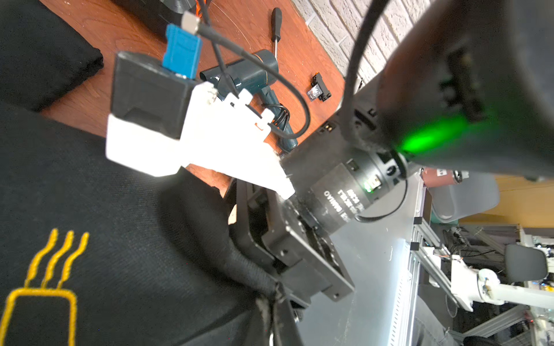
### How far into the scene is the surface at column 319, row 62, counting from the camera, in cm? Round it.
58 centimeters.

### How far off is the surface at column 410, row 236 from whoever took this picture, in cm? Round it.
Estimated at 69 centimeters.

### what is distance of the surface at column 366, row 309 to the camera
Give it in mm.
508 millimeters, roughly.

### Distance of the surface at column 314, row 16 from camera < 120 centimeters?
Yes

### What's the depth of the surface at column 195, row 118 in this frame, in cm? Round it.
9 centimeters.

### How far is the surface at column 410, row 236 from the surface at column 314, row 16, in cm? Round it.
Around 76 centimeters.

